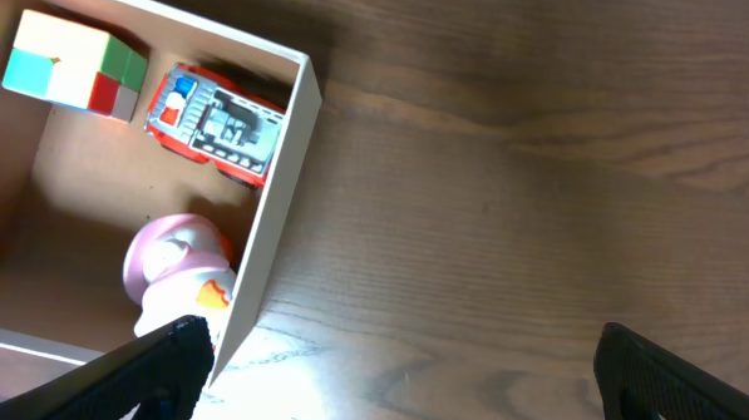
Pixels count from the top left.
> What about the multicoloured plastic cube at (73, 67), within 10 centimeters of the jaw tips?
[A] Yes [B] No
[B]
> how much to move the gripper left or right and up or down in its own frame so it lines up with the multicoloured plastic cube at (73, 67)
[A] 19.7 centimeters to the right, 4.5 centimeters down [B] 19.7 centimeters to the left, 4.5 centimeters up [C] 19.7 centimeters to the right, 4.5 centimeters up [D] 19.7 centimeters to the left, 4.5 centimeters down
[B]
